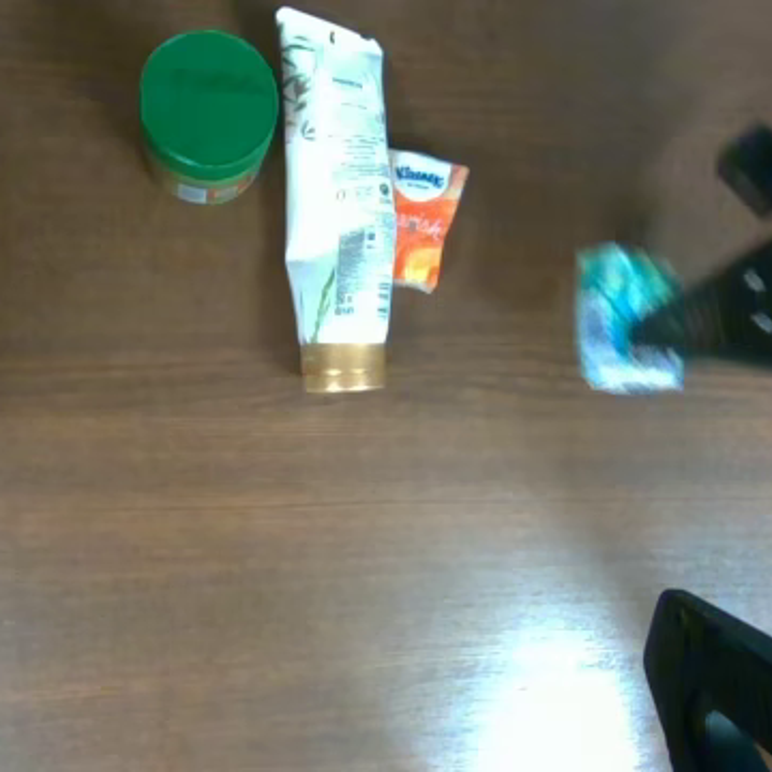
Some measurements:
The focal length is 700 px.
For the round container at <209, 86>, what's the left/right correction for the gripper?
left: 4.7 centimeters
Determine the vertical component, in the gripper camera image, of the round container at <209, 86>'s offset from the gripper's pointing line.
up: 5.6 centimeters
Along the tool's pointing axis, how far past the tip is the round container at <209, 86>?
28.6 centimeters
